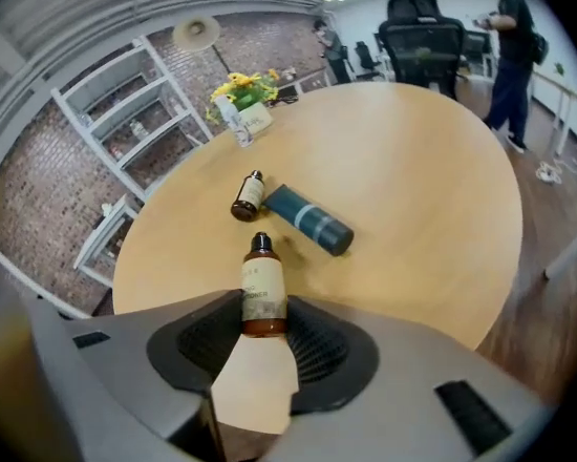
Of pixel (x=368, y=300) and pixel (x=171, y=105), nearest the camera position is pixel (x=368, y=300).
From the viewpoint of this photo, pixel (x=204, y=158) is 49 centimeters away.
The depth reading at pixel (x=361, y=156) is 19 centimeters.
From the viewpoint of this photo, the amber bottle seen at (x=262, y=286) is 11 centimeters away.
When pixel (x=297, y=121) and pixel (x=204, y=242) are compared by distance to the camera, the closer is pixel (x=204, y=242).
